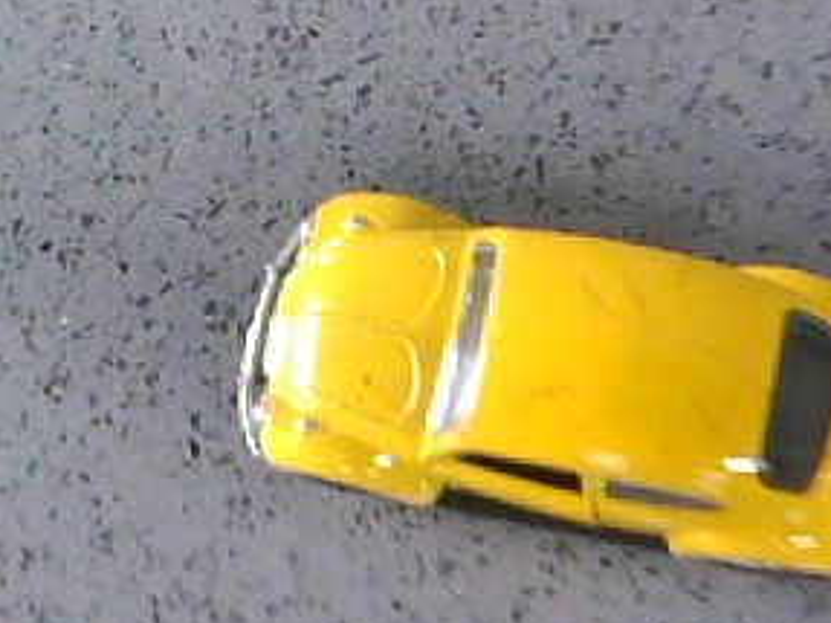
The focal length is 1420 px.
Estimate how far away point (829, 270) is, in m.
0.240
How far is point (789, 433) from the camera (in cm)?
20.4
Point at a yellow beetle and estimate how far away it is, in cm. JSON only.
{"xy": [731, 412], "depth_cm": 20.2}
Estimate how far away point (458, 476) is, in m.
0.215
